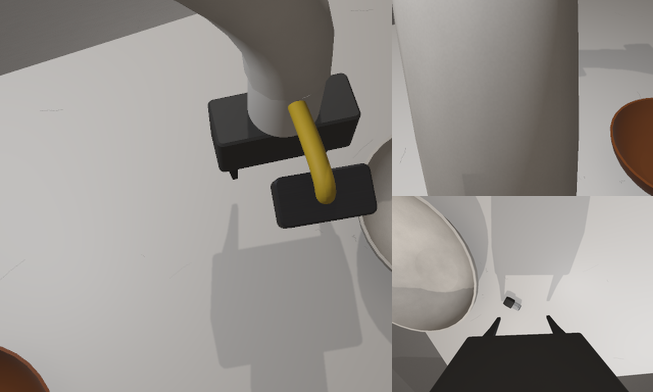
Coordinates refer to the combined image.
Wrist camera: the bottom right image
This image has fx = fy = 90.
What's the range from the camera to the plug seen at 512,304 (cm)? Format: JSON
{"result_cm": 16.8}

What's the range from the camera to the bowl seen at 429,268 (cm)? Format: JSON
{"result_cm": 15.8}

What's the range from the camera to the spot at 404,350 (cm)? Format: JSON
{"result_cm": 134.9}

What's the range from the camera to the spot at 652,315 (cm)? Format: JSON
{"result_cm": 18.4}

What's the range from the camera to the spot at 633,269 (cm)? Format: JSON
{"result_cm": 15.6}

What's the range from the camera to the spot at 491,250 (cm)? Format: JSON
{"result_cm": 15.0}

